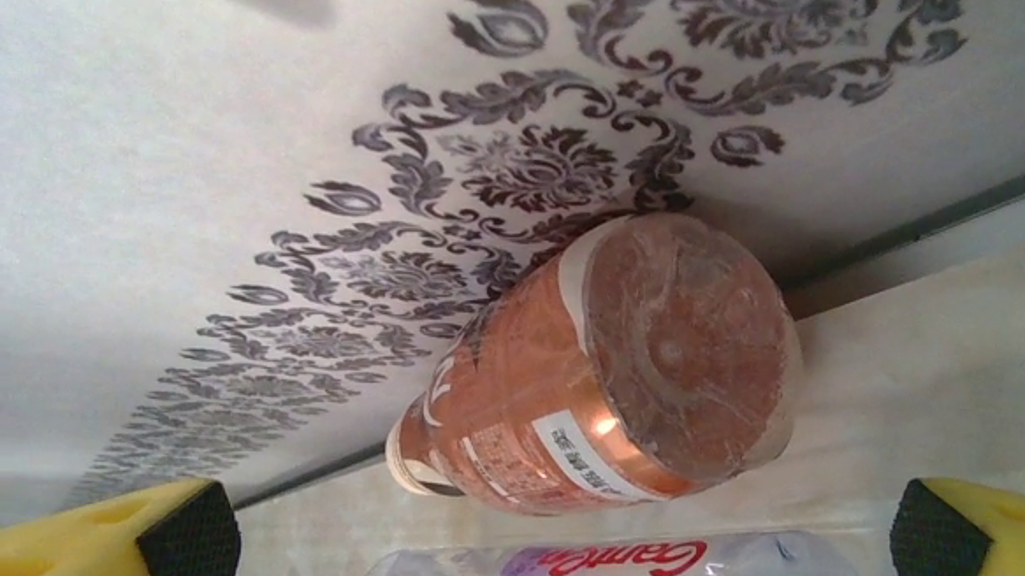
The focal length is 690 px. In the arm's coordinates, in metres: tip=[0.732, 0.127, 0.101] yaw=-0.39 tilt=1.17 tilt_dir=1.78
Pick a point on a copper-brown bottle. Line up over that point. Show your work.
Copper-brown bottle: at (616, 369)
Where the gripper would land: (778, 520)
Gap right in the picture ≈ -0.009 m
Gap up in the picture ≈ 0.024 m
Picture right, in the arm's axes = (cos(yaw), sin(yaw)) = (cos(-0.39), sin(-0.39)) = (0.925, -0.380)
Picture up, in the arm's axes = (-sin(yaw), cos(yaw)) = (0.380, 0.925)
Move = gap right × picture right + gap up × picture up = -0.009 × (0.925, -0.380) + 0.024 × (0.380, 0.925) = (0.001, 0.026) m
Goal = tip + move = (0.732, 0.127) + (0.001, 0.026) = (0.733, 0.153) m
Distance to move = √(0.001² + 0.026²) = 0.026 m
Lined up before the move (within 0.02 m)? 0.026 ≥ 0.02, so no
